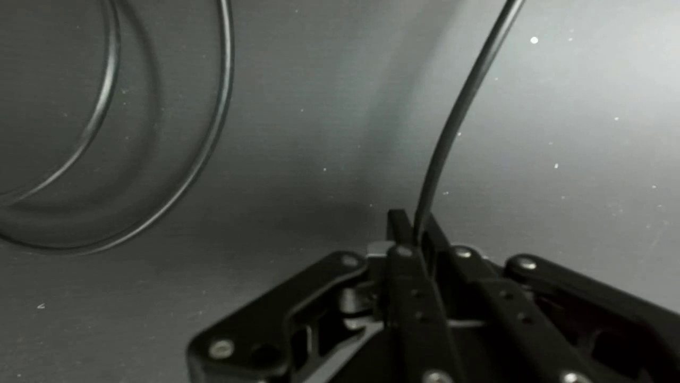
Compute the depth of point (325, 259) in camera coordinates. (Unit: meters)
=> 0.121 meters
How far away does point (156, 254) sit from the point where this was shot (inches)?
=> 8.0 inches
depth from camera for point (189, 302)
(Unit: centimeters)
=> 21.0 centimeters
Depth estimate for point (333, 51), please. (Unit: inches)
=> 7.1 inches
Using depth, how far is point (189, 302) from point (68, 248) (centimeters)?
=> 6.8 centimeters
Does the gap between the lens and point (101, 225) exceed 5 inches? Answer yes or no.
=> yes
